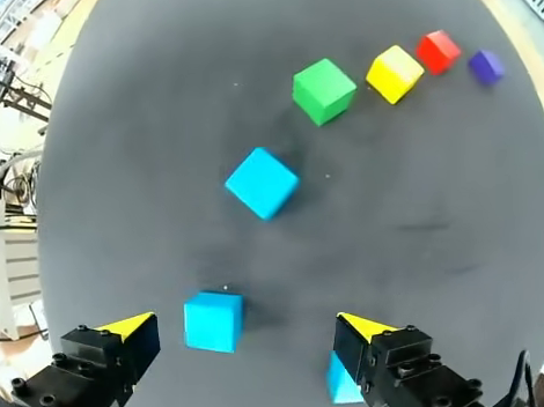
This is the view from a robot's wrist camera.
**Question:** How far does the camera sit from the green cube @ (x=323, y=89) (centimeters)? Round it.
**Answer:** 13cm

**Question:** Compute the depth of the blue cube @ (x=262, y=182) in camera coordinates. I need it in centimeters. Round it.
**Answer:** 13cm

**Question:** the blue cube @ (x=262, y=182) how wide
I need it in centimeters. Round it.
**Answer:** 3cm

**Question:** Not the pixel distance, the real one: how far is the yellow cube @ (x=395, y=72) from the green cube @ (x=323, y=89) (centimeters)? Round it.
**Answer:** 6cm

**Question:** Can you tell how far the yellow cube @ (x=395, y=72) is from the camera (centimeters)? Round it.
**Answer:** 12cm

